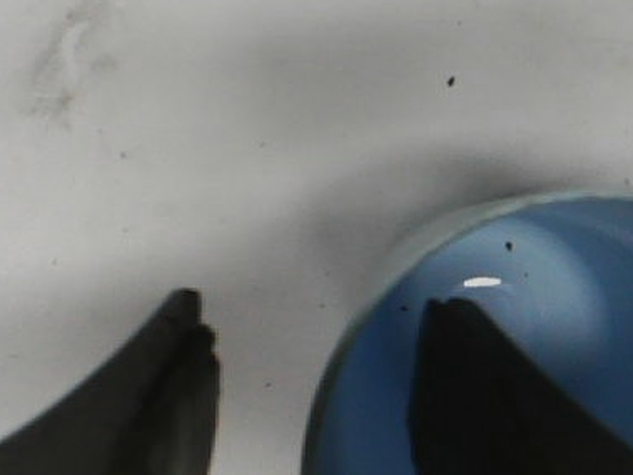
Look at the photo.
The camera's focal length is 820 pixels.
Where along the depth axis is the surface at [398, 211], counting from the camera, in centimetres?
18.5
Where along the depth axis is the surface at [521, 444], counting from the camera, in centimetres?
8.9
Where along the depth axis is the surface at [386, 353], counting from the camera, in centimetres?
18.3
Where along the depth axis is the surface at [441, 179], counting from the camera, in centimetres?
18.4
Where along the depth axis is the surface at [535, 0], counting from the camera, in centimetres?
17.9
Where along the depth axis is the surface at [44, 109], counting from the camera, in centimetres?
18.4
